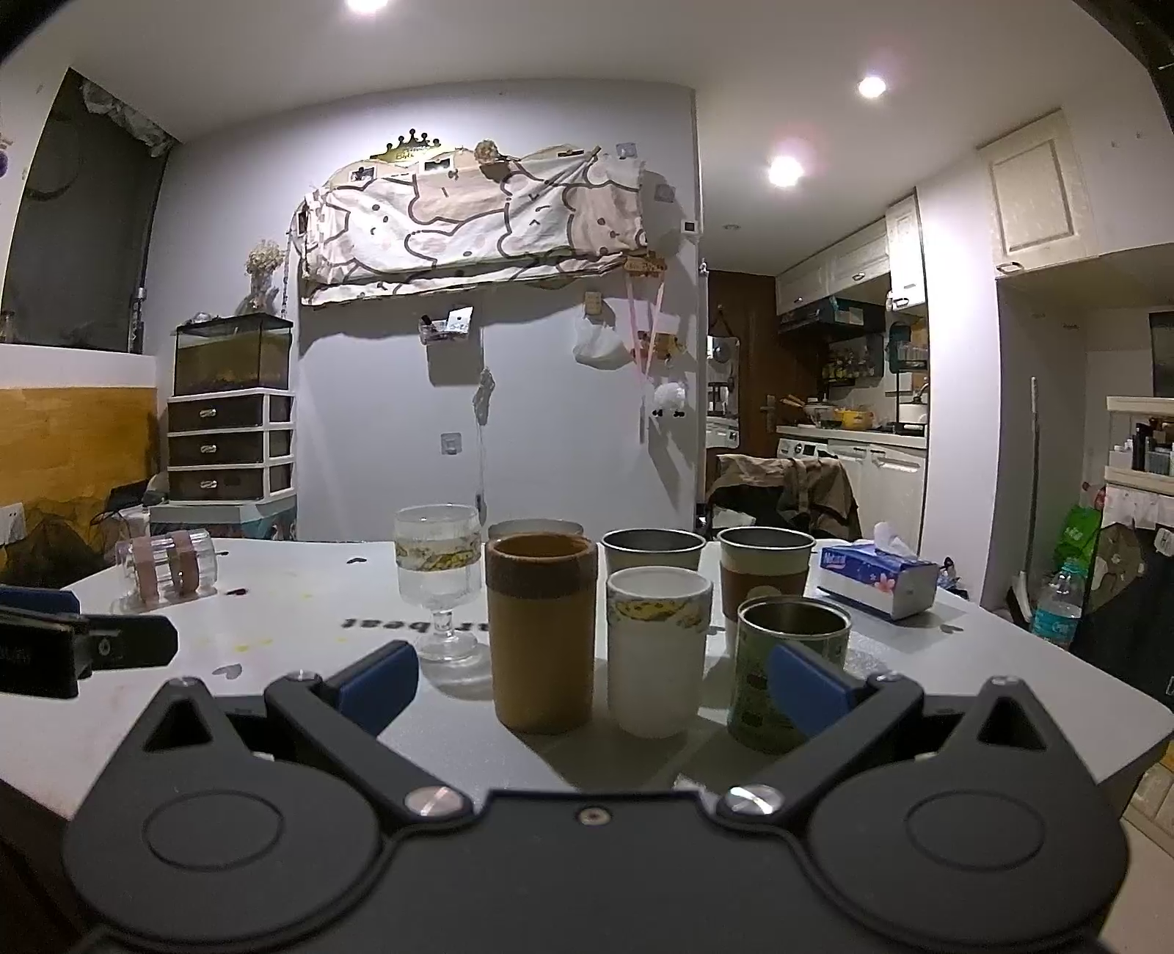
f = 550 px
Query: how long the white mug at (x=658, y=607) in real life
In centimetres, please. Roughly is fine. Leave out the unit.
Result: 11
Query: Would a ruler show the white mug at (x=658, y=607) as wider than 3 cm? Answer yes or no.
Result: Yes.
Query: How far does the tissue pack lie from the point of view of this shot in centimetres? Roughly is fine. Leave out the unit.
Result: 49
